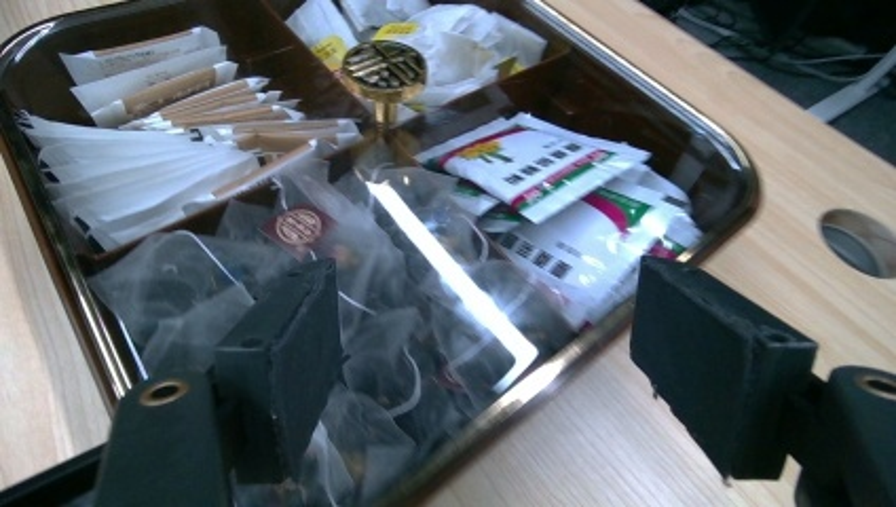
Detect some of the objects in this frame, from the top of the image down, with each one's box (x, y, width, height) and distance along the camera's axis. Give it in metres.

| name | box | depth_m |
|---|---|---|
| clear tea bag packet | [285, 0, 72, 70] | 0.252 |
| brown plastic tray | [0, 0, 759, 499] | 0.258 |
| clear tea bag packet | [59, 25, 161, 59] | 0.209 |
| clear tea bag packet | [72, 46, 154, 68] | 0.206 |
| clear tea bag packet | [416, 114, 233, 110] | 0.198 |
| clear tea bag packet | [262, 165, 150, 171] | 0.165 |
| clear tea bag packet | [334, 167, 154, 114] | 0.179 |
| clear tea bag packet | [499, 180, 203, 147] | 0.186 |
| clear tea bag packet | [201, 220, 99, 78] | 0.161 |
| clear tea bag packet | [89, 232, 150, 117] | 0.151 |
| clear tea bag packet | [427, 260, 146, 156] | 0.153 |
| clear tea bag packet | [142, 285, 112, 91] | 0.140 |
| clear tea bag packet | [342, 308, 85, 110] | 0.147 |
| clear tea bag packet | [321, 387, 95, 118] | 0.126 |

